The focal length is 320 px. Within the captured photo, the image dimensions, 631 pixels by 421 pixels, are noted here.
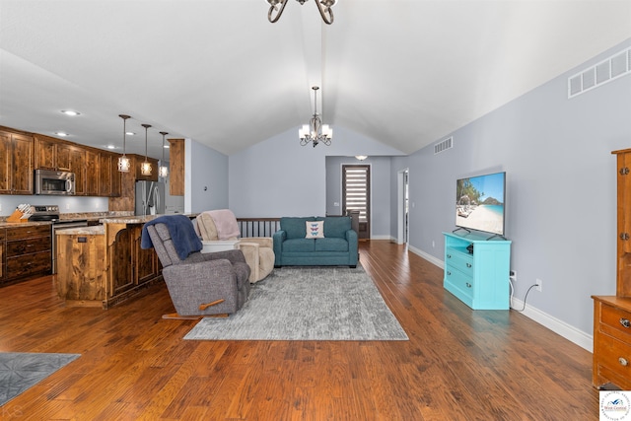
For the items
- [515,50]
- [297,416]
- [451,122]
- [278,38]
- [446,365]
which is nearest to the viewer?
[297,416]

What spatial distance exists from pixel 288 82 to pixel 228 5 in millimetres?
2129

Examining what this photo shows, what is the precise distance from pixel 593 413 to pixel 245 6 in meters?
3.65

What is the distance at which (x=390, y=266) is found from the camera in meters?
5.78

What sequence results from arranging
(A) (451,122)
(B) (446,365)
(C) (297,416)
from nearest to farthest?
(C) (297,416) → (B) (446,365) → (A) (451,122)

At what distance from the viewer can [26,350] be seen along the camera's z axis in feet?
8.36

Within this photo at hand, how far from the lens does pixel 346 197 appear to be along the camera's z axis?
31.6 ft

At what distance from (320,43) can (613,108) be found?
8.64 feet

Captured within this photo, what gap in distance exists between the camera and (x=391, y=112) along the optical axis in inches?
210

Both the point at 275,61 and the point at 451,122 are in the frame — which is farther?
the point at 451,122

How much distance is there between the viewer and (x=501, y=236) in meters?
3.52

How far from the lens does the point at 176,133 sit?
525cm

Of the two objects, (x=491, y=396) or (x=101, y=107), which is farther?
(x=101, y=107)

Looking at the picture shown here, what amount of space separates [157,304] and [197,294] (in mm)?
947

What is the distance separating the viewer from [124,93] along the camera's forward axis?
3.49 m

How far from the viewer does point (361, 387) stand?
2.04 metres

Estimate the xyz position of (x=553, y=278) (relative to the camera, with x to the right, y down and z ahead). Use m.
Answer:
(2.17, 0.62, 2.95)

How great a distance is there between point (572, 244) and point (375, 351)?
1899 mm

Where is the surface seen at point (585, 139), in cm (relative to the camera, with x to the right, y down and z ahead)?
(217, -57, 261)

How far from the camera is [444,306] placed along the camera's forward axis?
3.60 meters

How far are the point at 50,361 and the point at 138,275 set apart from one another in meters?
1.90

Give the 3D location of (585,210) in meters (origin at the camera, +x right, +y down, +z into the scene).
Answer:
(2.17, 0.00, 2.61)

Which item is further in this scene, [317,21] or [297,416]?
[317,21]
